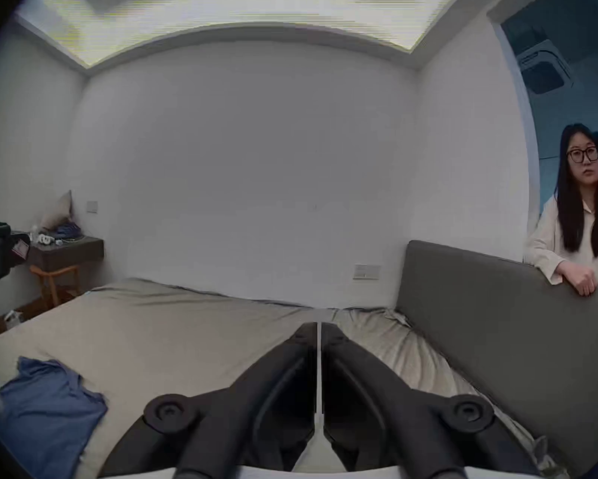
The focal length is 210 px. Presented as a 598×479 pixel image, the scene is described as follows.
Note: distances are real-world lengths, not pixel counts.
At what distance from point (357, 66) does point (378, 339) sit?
1.75 meters

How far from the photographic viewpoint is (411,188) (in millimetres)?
1241

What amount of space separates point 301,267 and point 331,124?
91.0 centimetres

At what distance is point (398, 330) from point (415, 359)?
0.955 ft

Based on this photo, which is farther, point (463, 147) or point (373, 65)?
point (373, 65)

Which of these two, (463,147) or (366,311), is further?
(366,311)

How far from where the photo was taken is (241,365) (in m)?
0.69

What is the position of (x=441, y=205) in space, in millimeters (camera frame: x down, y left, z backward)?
(-191, -795, -1004)

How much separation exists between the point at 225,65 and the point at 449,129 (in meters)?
1.55

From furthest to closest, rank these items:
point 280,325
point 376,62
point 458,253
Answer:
1. point 376,62
2. point 280,325
3. point 458,253

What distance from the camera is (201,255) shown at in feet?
4.18

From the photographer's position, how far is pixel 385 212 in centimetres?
125.7

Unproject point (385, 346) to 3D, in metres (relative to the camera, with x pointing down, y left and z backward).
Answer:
(0.511, -0.399, -0.873)

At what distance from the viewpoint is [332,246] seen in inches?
50.29

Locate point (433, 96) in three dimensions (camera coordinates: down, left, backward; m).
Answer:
(-0.968, -0.878, -1.015)

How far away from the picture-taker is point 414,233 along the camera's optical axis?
4.182 ft

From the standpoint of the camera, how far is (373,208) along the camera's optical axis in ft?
4.12

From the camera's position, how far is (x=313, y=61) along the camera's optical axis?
113.7 cm

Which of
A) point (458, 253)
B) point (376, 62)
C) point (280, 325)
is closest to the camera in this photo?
point (458, 253)

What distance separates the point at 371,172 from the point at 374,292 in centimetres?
78.3

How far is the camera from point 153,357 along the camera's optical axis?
0.60m

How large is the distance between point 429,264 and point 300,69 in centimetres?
147.5

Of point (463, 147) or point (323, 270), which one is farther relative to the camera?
point (323, 270)
